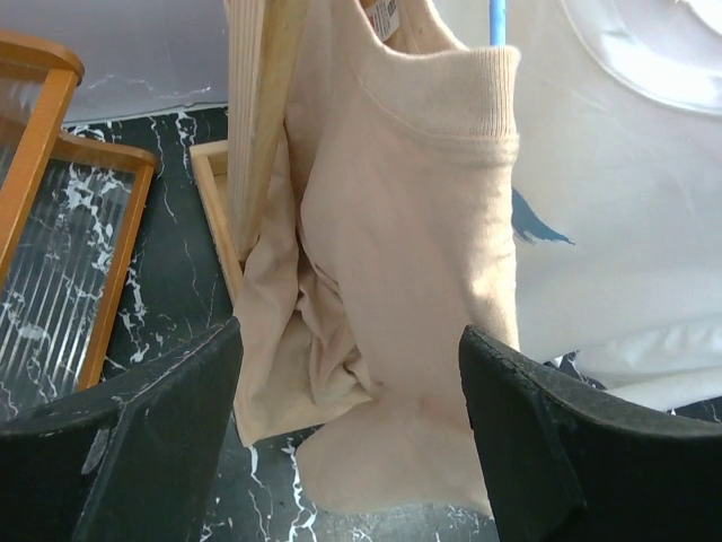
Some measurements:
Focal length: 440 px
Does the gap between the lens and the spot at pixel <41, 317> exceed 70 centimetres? no
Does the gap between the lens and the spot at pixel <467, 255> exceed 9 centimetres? yes
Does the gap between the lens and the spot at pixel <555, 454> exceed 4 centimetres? yes
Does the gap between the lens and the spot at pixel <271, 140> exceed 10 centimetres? yes
